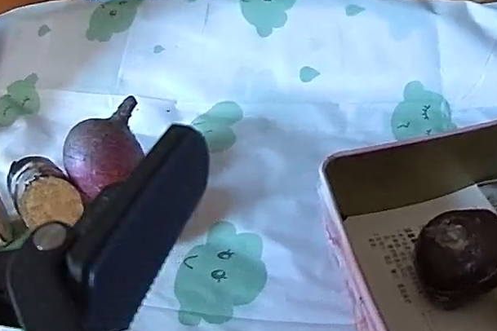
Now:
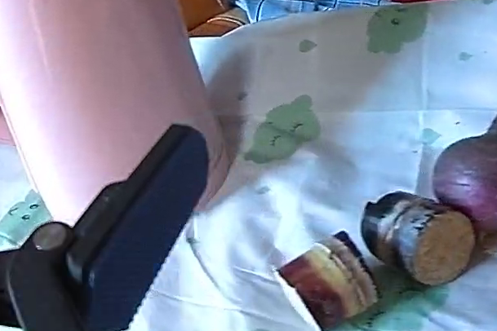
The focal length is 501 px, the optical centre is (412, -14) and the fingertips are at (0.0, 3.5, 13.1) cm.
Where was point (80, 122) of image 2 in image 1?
out of view
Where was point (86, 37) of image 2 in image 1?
out of view
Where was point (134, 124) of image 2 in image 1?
out of view
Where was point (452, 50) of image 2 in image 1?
[149, 43]
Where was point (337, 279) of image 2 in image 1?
out of view
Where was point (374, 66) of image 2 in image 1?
[87, 52]
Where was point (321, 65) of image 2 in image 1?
[50, 48]
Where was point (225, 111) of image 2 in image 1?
out of view
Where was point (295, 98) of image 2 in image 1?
[26, 75]
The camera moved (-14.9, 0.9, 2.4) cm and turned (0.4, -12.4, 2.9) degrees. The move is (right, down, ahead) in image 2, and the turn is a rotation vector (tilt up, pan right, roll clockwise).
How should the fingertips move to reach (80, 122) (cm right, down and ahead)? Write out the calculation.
In image 1: out of view, so can't triangulate
Depth: about 21.8 cm
Right of the camera: about -17.8 cm
Down from the camera: about 7.3 cm
From the fingertips = (right, down, depth) - fingertips = (-17.8, 7.3, 21.8) - (0.0, 3.5, 13.1) = (-17.8, 3.8, 8.7) cm
Between the fingers? no
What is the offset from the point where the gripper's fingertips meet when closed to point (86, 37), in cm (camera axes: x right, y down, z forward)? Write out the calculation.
In image 1: out of view, so can't triangulate
Depth: about 21.8 cm
Right of the camera: about -16.9 cm
Down from the camera: about 2.7 cm
From the fingertips = (right, down, depth) - fingertips = (-16.9, 2.7, 21.8) - (0.0, 3.5, 13.1) = (-16.9, -0.8, 8.7) cm
Between the fingers? no
